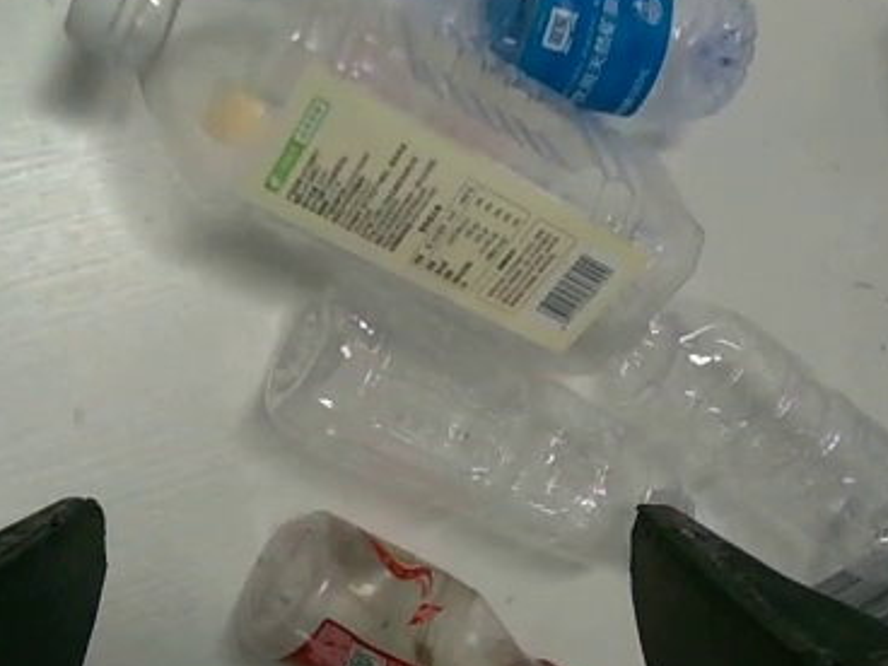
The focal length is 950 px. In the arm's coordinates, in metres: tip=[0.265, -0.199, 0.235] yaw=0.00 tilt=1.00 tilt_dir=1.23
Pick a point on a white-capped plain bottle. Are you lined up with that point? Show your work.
White-capped plain bottle: pixel (310, 104)
Going straight down, the gripper lands at: (108, 481)
Offset right in the picture ≈ 0.043 m
Offset up in the picture ≈ 0.118 m
Picture right, in the arm's axes = (cos(yaw), sin(yaw)) = (cos(0.00), sin(0.00)) = (1.000, 0.000)
Picture up, in the arm's axes = (-sin(yaw), cos(yaw)) = (0.000, 1.000)
Move = offset right · picture right + offset up · picture up = 0.043 · (1.000, 0.000) + 0.118 · (0.000, 1.000) = (0.043, 0.118) m
New position = tip + move = (0.265, -0.199) + (0.043, 0.118) = (0.308, -0.081) m
Distance to move = √(0.043² + 0.118²) = 0.126 m
Lined up (within 0.02 m)? 0.126 ≥ 0.02, so no
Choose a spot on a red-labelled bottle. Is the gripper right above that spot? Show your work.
Red-labelled bottle: pixel (336, 602)
Going straight down, the gripper lands at: (108, 481)
Offset right in the picture ≈ 0.069 m
Offset up in the picture ≈ -0.041 m
Picture right, in the arm's axes = (cos(yaw), sin(yaw)) = (cos(0.00), sin(0.00)) = (1.000, 0.000)
Picture up, in the arm's axes = (-sin(yaw), cos(yaw)) = (0.000, 1.000)
Move = offset right · picture right + offset up · picture up = 0.069 · (1.000, 0.000) + (-0.041) · (0.000, 1.000) = (0.069, -0.041) m
New position = tip + move = (0.265, -0.199) + (0.069, -0.041) = (0.334, -0.240) m
Distance to move = √(0.069² + (-0.041)²) = 0.080 m
Lined up (within 0.02 m)? 0.080 ≥ 0.02, so no
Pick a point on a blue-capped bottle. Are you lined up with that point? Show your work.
Blue-capped bottle: pixel (633, 32)
Going straight down, the gripper lands at: (108, 481)
Offset right in the picture ≈ 0.195 m
Offset up in the picture ≈ 0.183 m
Picture right, in the arm's axes = (cos(yaw), sin(yaw)) = (cos(0.00), sin(0.00)) = (1.000, 0.000)
Picture up, in the arm's axes = (-sin(yaw), cos(yaw)) = (0.000, 1.000)
Move = offset right · picture right + offset up · picture up = 0.195 · (1.000, 0.000) + 0.183 · (0.000, 1.000) = (0.195, 0.183) m
New position = tip + move = (0.265, -0.199) + (0.195, 0.183) = (0.460, -0.016) m
Distance to move = √(0.195² + 0.183²) = 0.267 m
Lined up (within 0.02 m)? 0.267 ≥ 0.02, so no
